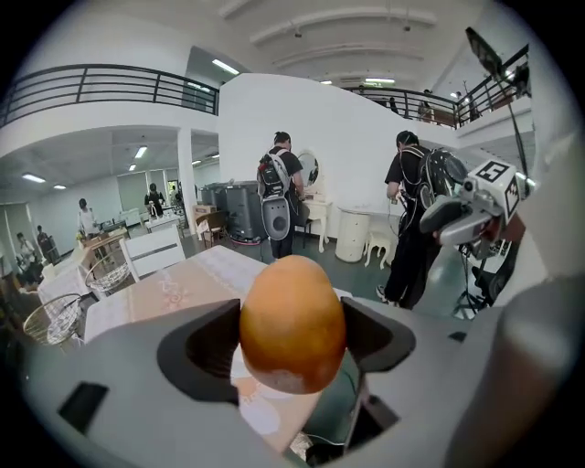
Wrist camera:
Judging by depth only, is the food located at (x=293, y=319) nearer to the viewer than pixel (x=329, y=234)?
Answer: Yep
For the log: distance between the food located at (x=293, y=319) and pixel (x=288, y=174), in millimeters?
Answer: Roughly 1459 millimeters
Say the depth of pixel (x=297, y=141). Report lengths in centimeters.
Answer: Roughly 216.2 centimeters
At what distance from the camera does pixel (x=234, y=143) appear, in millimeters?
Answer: Roughly 2690 millimeters
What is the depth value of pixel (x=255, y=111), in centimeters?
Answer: Roughly 223.2 centimeters
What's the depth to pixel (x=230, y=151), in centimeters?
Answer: Roughly 278.9 centimeters
